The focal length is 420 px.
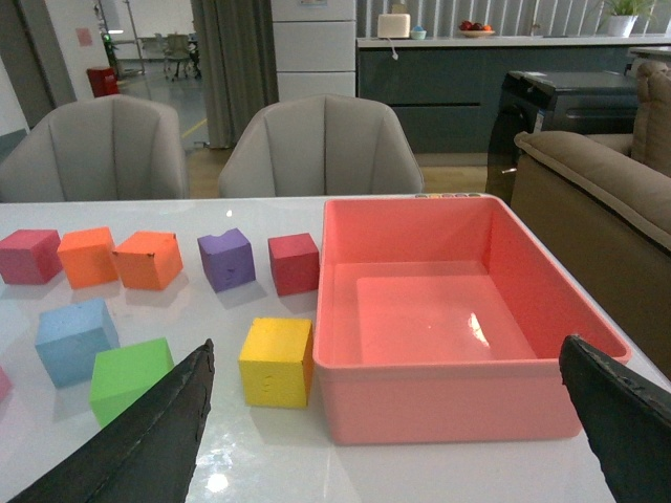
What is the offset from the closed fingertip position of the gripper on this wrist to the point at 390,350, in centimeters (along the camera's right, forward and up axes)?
(5.4, 37.7, -8.5)

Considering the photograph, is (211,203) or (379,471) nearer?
(379,471)

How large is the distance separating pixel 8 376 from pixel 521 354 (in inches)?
22.27

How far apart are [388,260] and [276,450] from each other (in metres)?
0.34

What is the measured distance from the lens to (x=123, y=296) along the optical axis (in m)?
0.58

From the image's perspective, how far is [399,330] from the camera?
0.51m

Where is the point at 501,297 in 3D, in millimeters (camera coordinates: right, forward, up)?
(221, 556, -54)

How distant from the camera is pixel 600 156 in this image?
122.4 cm

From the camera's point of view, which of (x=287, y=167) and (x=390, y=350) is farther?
(x=287, y=167)

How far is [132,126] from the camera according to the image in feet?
3.38

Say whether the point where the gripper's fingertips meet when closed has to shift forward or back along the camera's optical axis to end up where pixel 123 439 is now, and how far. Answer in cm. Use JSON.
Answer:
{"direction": "back", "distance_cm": 3.1}

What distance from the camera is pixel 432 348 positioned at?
0.48 metres

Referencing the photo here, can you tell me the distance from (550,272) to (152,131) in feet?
3.11

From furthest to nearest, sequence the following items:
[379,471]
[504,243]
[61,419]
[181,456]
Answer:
[504,243]
[61,419]
[379,471]
[181,456]

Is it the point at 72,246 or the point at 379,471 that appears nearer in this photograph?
the point at 379,471

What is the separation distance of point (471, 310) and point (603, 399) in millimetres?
469

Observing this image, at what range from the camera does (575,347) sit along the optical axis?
3.68 inches

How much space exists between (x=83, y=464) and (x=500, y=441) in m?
0.38

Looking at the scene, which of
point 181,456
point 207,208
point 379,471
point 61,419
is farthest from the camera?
point 207,208

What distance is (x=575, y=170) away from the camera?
1.27 meters

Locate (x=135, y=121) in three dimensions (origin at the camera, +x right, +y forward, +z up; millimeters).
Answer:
(-496, 1026, 336)

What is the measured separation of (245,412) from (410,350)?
0.630ft

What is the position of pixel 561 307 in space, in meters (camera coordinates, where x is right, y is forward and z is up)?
(0.224, 0.413, -0.051)

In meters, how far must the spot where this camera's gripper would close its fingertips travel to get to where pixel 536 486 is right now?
0.33

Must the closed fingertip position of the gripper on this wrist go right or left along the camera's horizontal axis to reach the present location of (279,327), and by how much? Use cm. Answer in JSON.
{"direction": "left", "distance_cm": 6.4}

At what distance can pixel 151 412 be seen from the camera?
75 mm

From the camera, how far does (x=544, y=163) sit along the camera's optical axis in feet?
4.72
